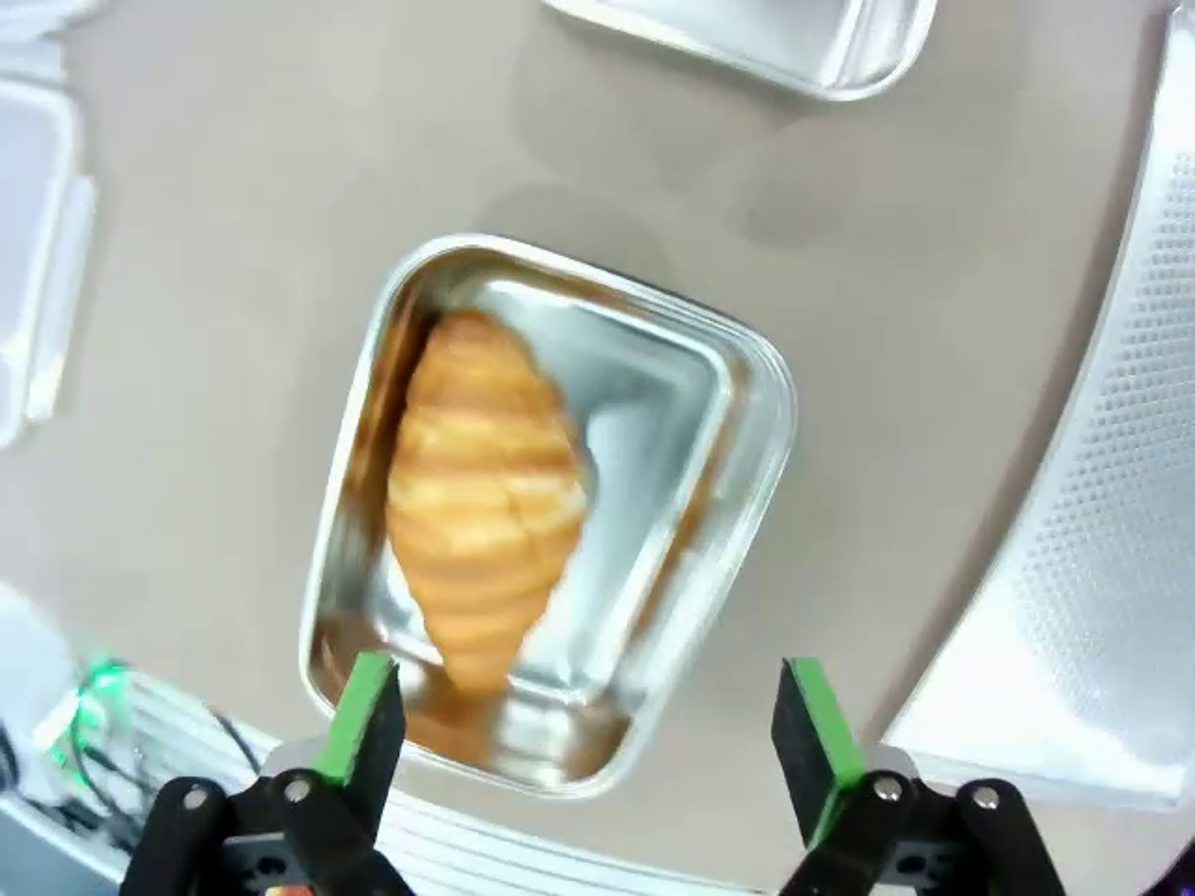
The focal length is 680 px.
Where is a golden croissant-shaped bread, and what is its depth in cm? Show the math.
Location: (482, 495)
Edge pixels: (389, 484), (581, 524)
Size in pixels = sqrt((581 - 389)^2 + (524 - 484)^2) = 196 px
Actual size ≈ 6.8 cm
Depth = focal length * actual size / size in pixels = 680 * 6.8 / 196 = 23.6 cm
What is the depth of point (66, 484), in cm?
27.0
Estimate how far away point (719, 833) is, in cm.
31.5
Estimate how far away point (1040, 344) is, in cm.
23.3
